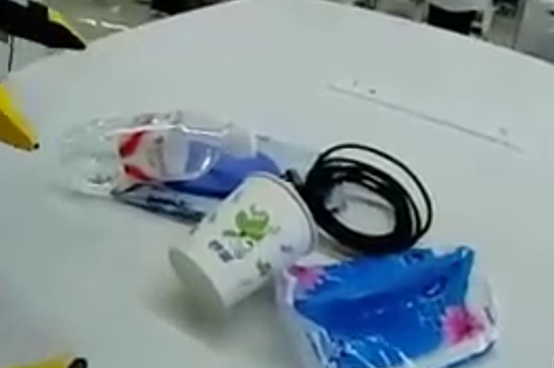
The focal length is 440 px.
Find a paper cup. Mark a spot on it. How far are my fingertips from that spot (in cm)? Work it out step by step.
Where the fingertips would meet: pixel (355, 353), depth: about 12.8 cm
Paper cup: pixel (260, 228), depth: about 27.3 cm
Ahead = object depth - fingertip depth = 27.3 - 12.8 = 14.5 cm
Right of the fingertips: about -4.8 cm
Down from the fingertips: about -2.0 cm
Straight-line distance = sqrt(ahead^2 + right^2 + down^2) = sqrt(14.5^2 + (-4.8)^2 + (-2.0)^2) = 15.4 cm
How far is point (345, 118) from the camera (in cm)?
55.7
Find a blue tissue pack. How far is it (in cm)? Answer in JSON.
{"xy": [381, 323], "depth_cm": 26.4}
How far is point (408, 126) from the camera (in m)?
0.562
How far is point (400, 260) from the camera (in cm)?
28.6
